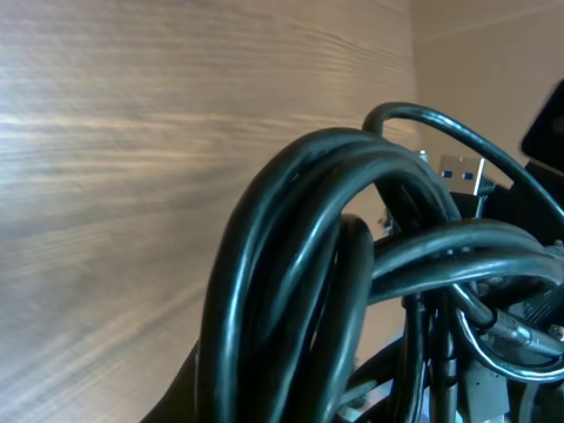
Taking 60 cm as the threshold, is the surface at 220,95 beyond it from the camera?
nope
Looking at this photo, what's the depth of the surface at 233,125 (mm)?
about 410 mm
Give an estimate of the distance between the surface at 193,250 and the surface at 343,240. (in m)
about 0.307 m
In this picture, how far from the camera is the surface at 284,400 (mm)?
about 63 mm
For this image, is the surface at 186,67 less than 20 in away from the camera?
yep
